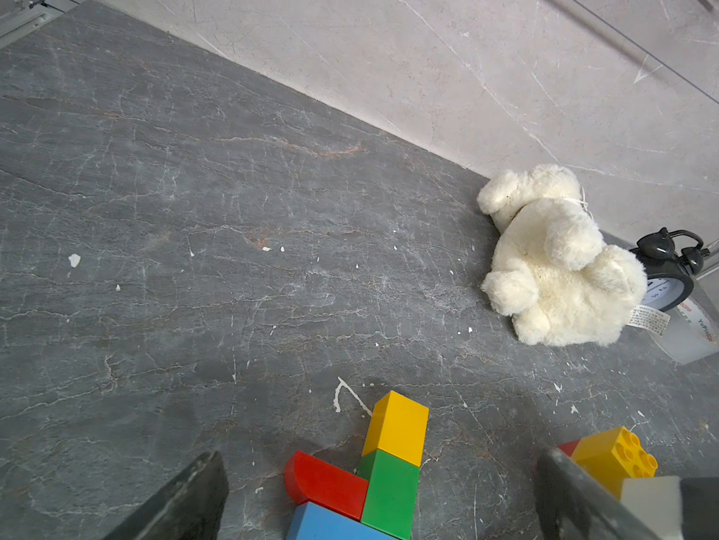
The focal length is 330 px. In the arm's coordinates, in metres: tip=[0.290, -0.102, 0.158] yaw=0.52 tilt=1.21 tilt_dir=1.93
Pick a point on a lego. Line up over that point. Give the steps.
Lego: pixel (319, 483)
Spot straight below the gripper: (289, 527)
Offset right in the image ~ 0.011 m
Offset up in the image ~ 0.019 m
Image right, in the arm's axes = (cos(yaw), sin(yaw)) = (cos(0.52), sin(0.52)) = (0.868, 0.497)
Image up, in the arm's axes = (-sin(yaw), cos(yaw)) = (-0.497, 0.868)
Move = offset right * image right + offset up * image up = 0.011 * (0.868, 0.497) + 0.019 * (-0.497, 0.868) = (0.000, 0.022) m
Target = tip + move = (0.290, -0.102) + (0.000, 0.022) = (0.290, -0.080) m
Distance to move = sqrt(0.000**2 + 0.022**2) = 0.022 m
Already lined up (within 0.02 m)? 0.022 >= 0.02, so no
